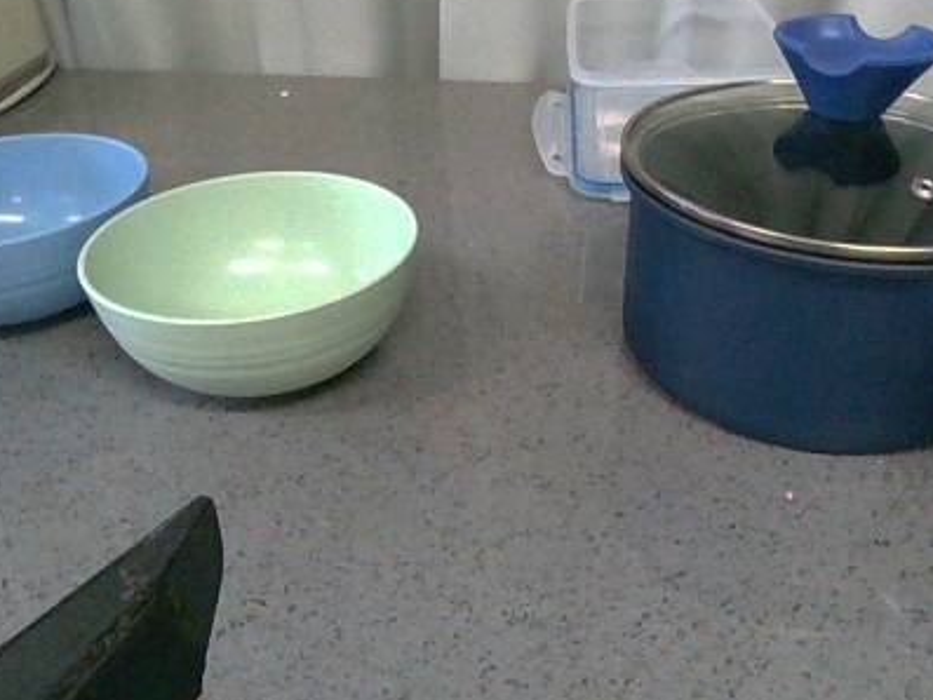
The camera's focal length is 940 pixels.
Ignore everything else; how wide is the green bowl seen at (x=245, y=285), in cm? Tell me briefly. Around 12.8 cm, I'd say.
Judging from the image, how far is the green bowl seen at (x=245, y=285) from the blue bowl seen at (x=5, y=250), in cm? Tell me briefly. Best guess: 10.2 cm.
What is the depth value of the green bowl seen at (x=245, y=285), in cm? Tell me briefly. I'd say 44.2 cm.
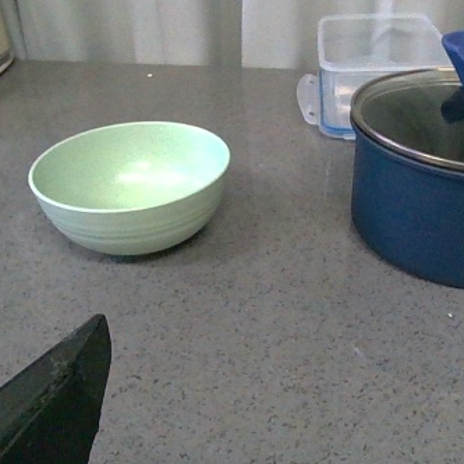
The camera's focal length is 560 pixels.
What is the depth value of the green bowl seen at (x=128, y=188), in cm? Tell me briefly. I'd say 44.2 cm.
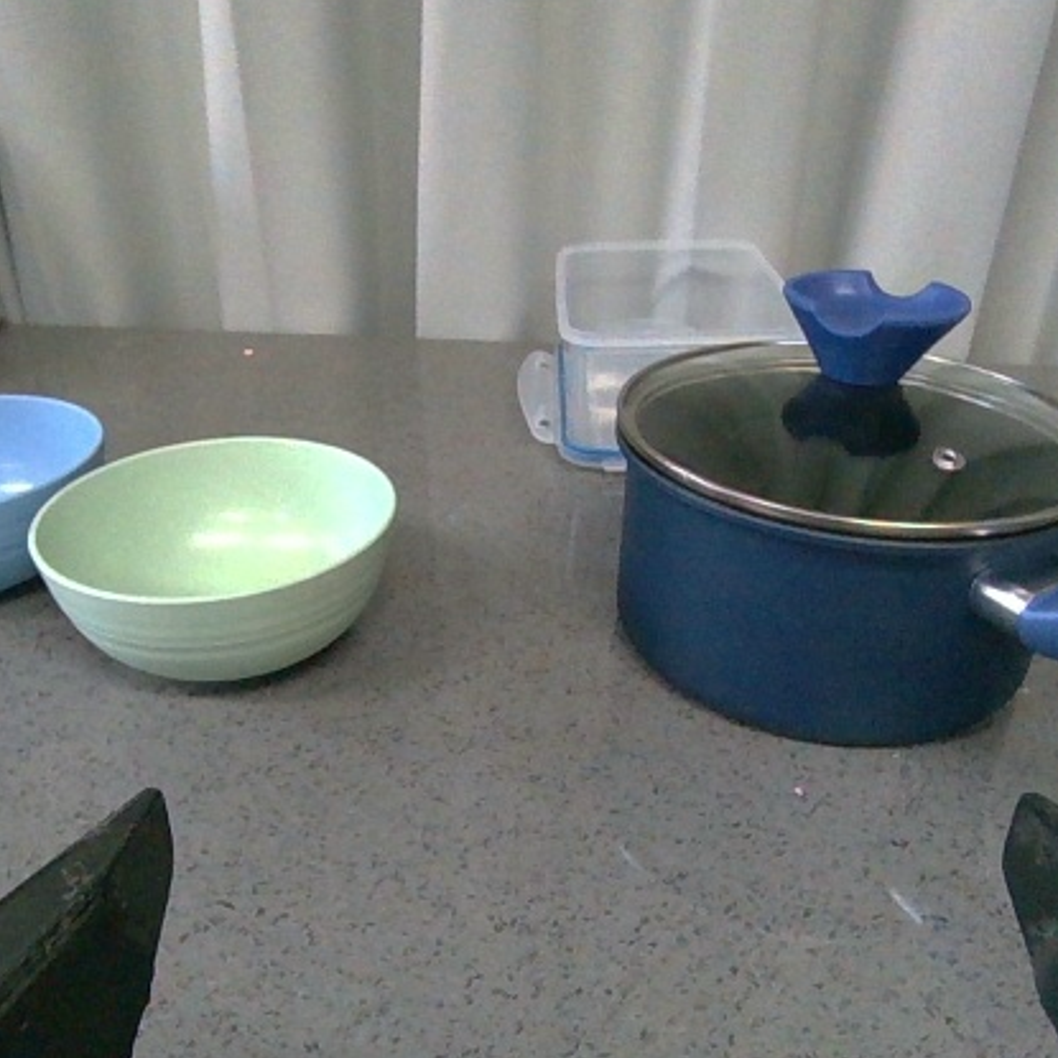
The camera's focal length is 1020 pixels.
What is the depth value of the blue knob seen at (x=868, y=335), in cm? Tell me briefly. I'd say 33.7 cm.
